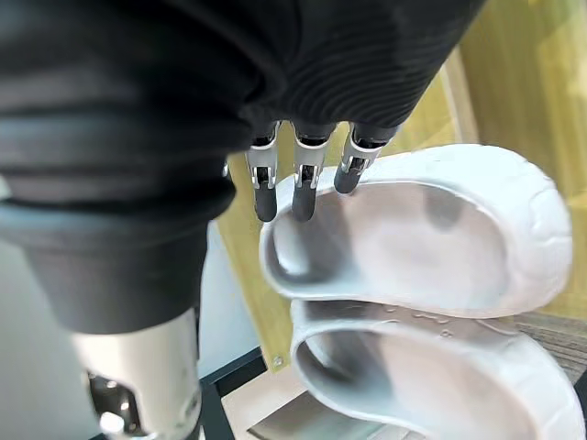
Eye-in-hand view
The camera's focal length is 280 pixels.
| depth at the point at (160, 262) | 49 mm |
| greater camera distance (the point at (297, 123), the point at (503, 369)) | the point at (503, 369) |
| the point at (469, 199) depth | 107 mm |
| camera depth of the point at (537, 304) | 113 mm |
| the point at (67, 63) depth value | 33 mm |
| distance camera to the point at (116, 82) | 36 mm |
